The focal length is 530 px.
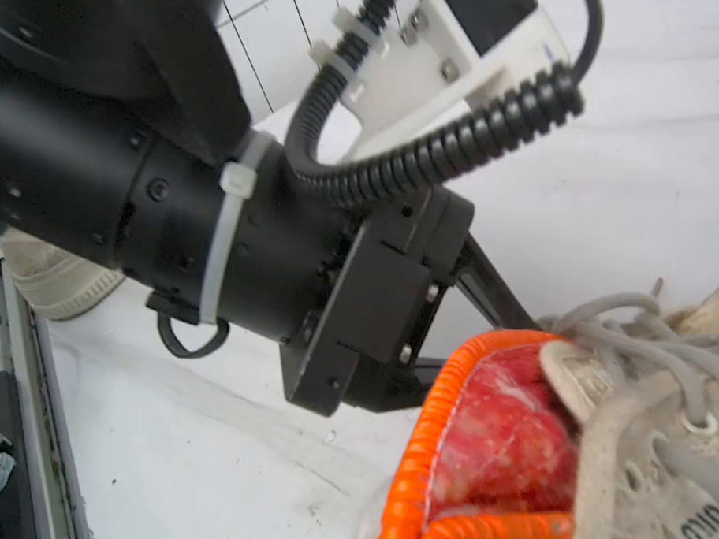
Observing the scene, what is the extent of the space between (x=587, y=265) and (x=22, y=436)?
40.6 centimetres

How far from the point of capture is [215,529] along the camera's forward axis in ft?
0.96

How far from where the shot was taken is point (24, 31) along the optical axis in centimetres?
12.2

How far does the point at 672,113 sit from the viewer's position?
1.340ft

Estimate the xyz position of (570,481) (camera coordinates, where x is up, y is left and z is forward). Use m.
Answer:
(-0.046, -0.050, 0.120)

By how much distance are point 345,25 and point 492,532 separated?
0.490 feet

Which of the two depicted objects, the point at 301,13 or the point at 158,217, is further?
the point at 301,13

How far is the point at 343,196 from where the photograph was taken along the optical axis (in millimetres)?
131

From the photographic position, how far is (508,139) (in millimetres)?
108

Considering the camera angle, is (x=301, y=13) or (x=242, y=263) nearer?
(x=242, y=263)

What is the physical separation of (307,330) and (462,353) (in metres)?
0.05

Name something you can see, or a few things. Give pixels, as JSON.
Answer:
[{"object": "insole", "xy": [501, 443]}]

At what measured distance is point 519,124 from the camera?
0.10 metres

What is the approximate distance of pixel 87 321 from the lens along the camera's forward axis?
480 mm

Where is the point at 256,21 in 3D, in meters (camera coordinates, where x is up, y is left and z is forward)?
(0.274, 0.119, 0.645)

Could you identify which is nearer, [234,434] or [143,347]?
[234,434]

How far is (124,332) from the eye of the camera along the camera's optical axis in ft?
1.47

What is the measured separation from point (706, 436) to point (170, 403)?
33.1 cm
